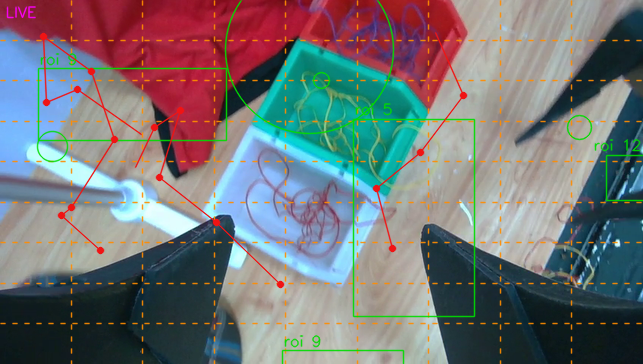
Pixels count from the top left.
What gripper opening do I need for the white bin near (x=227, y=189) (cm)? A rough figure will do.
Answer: I'd estimate 12 cm.
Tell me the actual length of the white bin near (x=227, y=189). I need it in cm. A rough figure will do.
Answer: Around 18 cm long.
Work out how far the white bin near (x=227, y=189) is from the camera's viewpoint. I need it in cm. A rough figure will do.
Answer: Its depth is about 38 cm.
